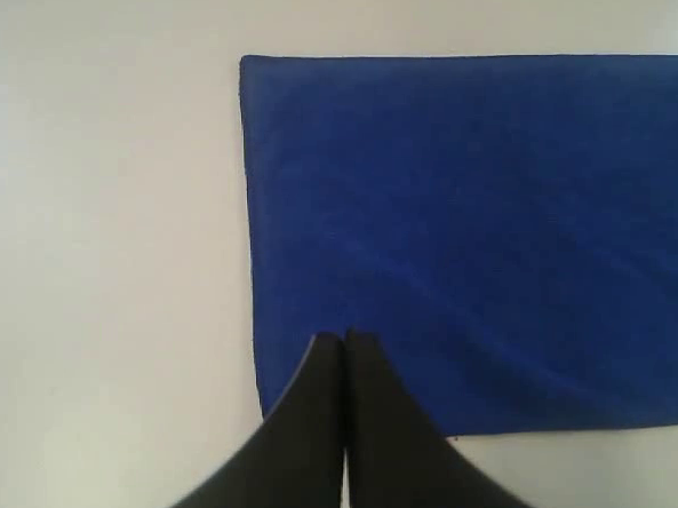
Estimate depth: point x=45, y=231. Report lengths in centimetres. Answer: It's about 35.4 cm away.
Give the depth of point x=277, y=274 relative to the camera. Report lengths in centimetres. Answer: Approximately 34.8 cm.
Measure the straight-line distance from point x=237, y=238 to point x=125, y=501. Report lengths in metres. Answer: 0.156 m
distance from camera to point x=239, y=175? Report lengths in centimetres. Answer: That's 38.5 cm.
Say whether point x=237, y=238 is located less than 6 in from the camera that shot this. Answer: no
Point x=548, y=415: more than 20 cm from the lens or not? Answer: yes
